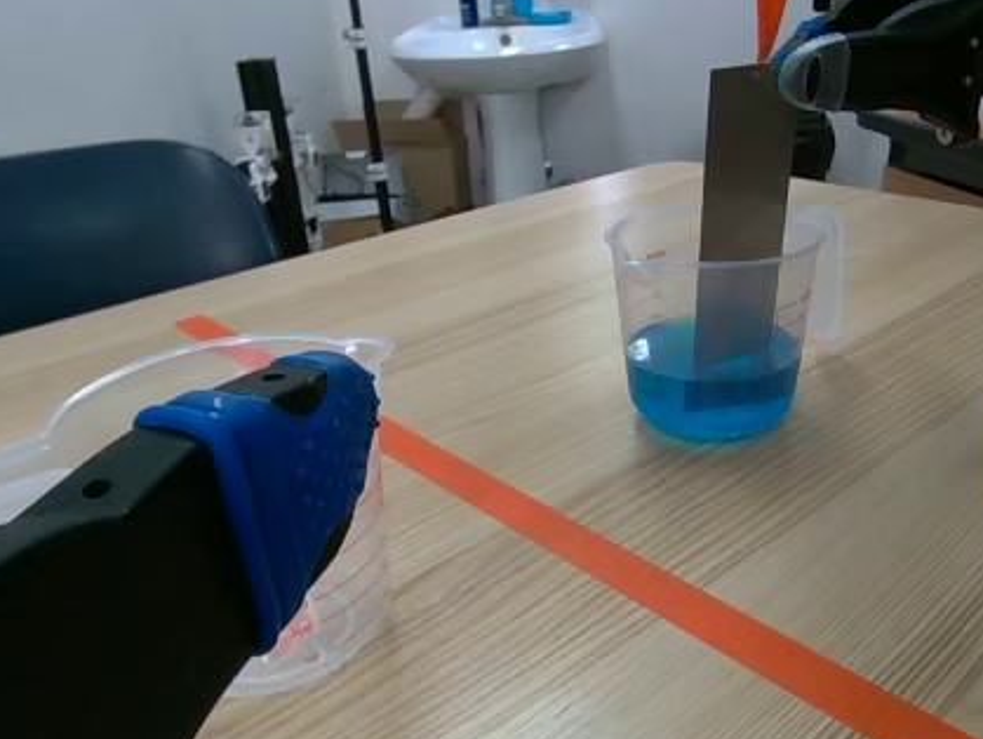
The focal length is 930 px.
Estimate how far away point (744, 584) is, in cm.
32.1
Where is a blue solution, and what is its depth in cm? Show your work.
Pixel: (739, 398)
Edge pixels: (629, 376), (795, 389)
Size in pixels = sqrt((795 - 629)**2 + (389 - 376)**2) = 167 px
Actual size ~ 7.4 cm
Distance from the camera = focal length * actual size / size in pixels = 930 * 7.4 / 167 = 41.2 cm
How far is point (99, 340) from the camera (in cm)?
54.9
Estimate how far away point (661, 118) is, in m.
2.567
